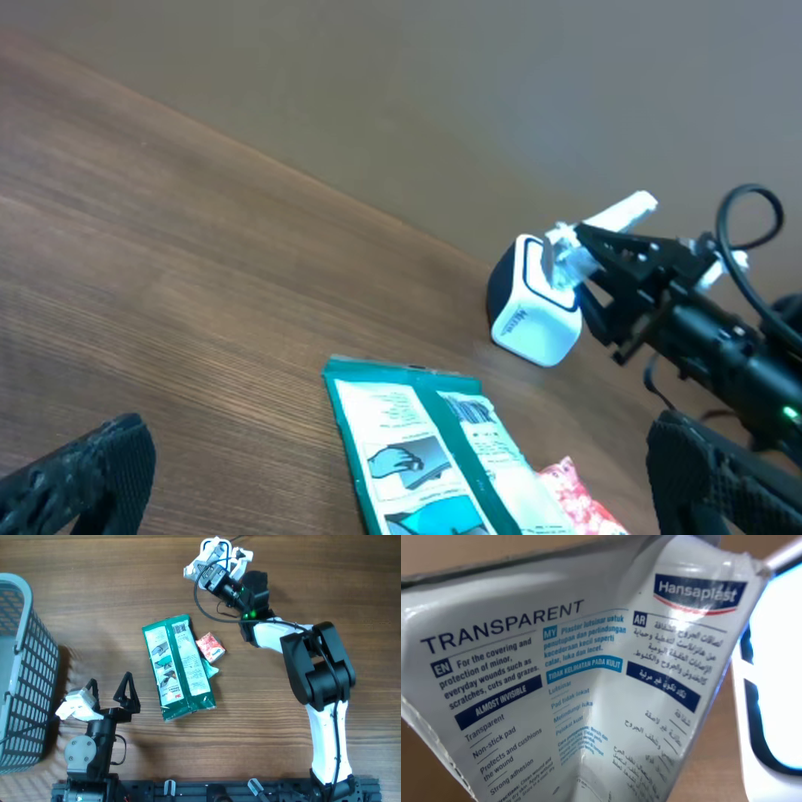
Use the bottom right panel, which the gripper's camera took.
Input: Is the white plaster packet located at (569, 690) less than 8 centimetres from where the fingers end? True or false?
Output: true
